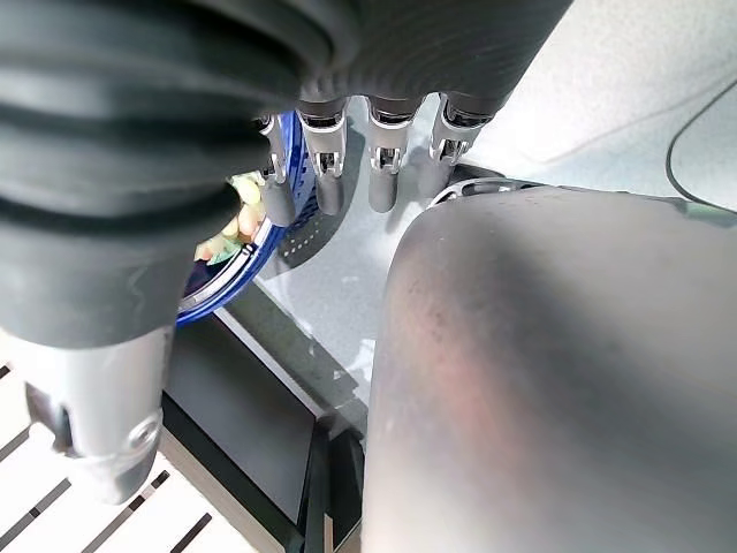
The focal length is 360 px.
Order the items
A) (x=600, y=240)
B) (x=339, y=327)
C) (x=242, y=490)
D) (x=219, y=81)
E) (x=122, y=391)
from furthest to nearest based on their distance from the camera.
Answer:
(x=339, y=327)
(x=242, y=490)
(x=600, y=240)
(x=122, y=391)
(x=219, y=81)

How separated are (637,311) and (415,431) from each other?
5.3cm

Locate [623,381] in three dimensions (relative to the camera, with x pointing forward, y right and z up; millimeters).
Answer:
(73, 53, -16)

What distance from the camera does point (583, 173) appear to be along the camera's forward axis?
0.605m

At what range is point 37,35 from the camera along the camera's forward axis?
0.038 m

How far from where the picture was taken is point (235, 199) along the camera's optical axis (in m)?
0.067

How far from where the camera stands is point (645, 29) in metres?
0.544

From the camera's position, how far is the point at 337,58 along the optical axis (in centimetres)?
6.4

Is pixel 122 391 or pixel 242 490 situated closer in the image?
pixel 122 391

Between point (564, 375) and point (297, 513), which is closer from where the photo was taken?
point (564, 375)

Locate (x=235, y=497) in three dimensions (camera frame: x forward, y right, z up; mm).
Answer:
(364, -115, -195)

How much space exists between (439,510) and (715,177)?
78.0 cm

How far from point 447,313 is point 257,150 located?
2.38 inches

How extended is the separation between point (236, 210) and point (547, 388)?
0.232ft

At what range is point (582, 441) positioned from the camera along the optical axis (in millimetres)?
67

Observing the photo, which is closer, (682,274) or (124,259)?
(124,259)

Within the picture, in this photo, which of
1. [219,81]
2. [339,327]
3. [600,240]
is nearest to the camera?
[219,81]

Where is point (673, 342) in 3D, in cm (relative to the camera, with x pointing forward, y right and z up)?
(7.7, 6.7, -0.9)

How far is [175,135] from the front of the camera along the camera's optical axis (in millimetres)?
50

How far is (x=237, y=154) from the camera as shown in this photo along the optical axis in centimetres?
5.9

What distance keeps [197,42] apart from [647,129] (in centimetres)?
75.1

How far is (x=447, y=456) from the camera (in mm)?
78

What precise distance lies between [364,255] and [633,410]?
0.654 meters
